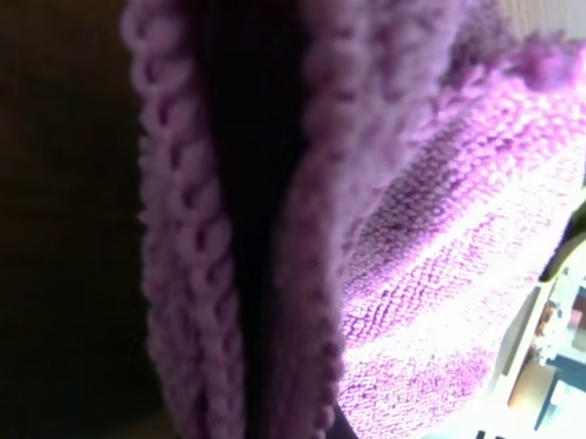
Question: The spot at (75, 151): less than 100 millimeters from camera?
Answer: yep

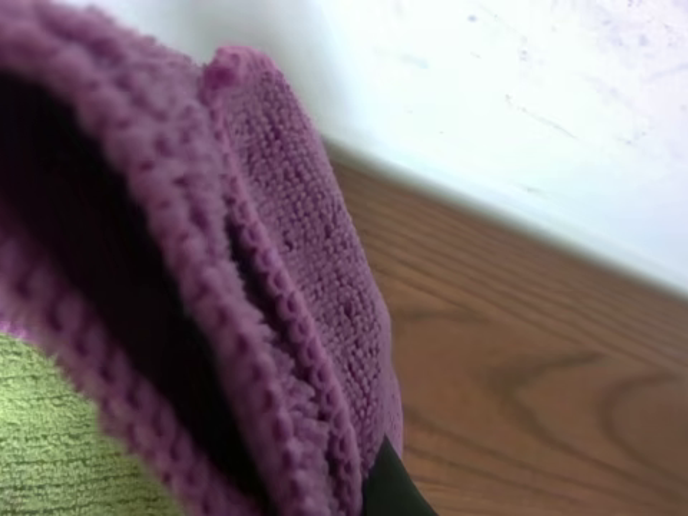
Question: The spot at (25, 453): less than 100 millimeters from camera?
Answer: nope

